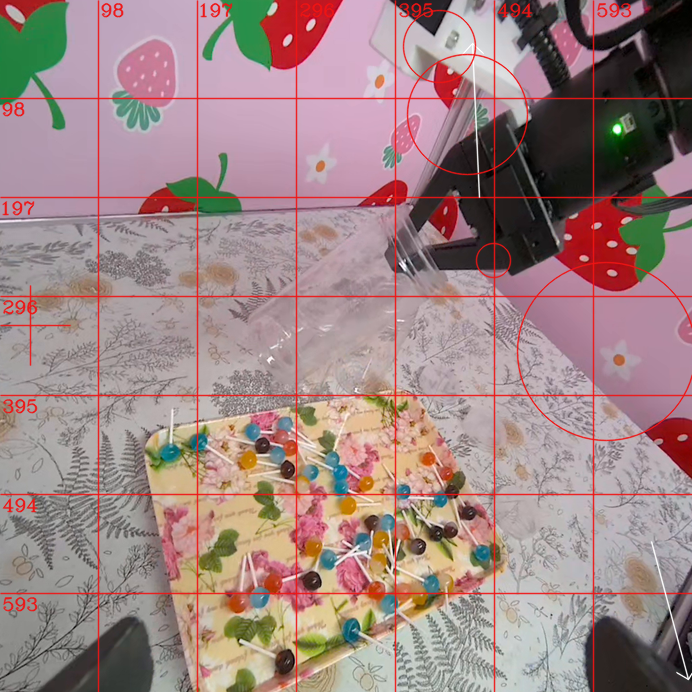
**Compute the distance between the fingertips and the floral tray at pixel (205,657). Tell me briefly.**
About 10.7 inches straight-line.

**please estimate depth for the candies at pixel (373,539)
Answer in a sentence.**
The camera is 15.7 inches from the candies at pixel (373,539).

